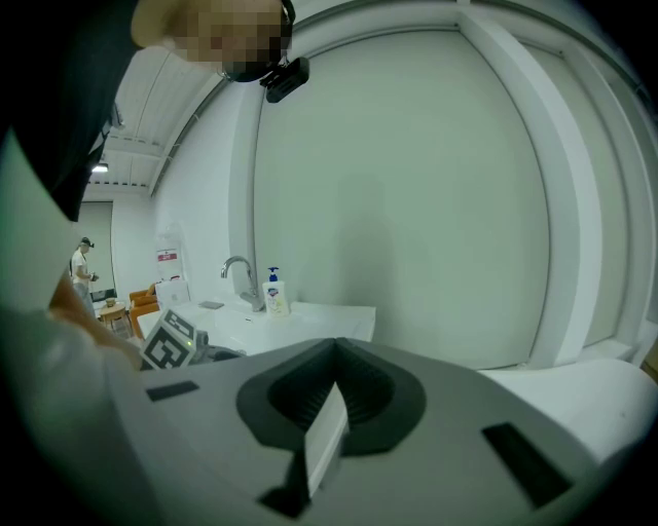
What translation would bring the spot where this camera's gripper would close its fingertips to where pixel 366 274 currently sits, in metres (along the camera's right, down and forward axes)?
(0.160, 0.010, 0.562)

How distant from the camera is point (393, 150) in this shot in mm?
570

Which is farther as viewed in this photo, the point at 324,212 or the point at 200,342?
the point at 324,212

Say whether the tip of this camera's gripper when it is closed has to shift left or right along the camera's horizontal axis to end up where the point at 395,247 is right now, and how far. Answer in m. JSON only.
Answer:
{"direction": "right", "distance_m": 0.269}

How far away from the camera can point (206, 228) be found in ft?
2.993

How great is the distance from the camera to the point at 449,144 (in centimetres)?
46.7

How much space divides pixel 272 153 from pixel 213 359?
3.522 feet

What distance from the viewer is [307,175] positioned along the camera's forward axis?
0.745m

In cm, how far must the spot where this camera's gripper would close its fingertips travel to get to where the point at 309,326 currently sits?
47.9

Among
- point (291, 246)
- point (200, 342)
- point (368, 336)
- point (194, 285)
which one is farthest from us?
point (194, 285)

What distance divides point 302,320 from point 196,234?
113.4 cm

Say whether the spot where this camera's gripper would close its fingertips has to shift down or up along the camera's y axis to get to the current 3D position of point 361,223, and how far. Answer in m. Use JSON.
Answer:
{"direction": "up", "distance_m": 0.215}

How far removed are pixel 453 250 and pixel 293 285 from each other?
0.777 meters

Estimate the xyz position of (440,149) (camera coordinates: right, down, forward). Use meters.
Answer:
(0.457, -0.468, 0.489)

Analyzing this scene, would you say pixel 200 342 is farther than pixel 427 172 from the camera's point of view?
No

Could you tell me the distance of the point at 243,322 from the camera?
0.610m

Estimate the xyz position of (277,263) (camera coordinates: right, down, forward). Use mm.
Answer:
(-316, 17, 871)

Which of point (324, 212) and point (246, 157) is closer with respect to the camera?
point (324, 212)

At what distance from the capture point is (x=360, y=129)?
0.614 metres

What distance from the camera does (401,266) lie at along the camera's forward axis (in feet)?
1.990

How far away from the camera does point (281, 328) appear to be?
54.4cm

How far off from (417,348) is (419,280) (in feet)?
1.058

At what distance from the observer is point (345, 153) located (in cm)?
65.6

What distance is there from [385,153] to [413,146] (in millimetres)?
131

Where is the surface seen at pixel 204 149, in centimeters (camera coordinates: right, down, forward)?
(-111.3, -97.2, 94.9)

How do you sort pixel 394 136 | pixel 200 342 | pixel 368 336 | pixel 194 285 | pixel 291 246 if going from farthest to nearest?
pixel 194 285, pixel 291 246, pixel 394 136, pixel 368 336, pixel 200 342

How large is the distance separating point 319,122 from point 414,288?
3.216 feet
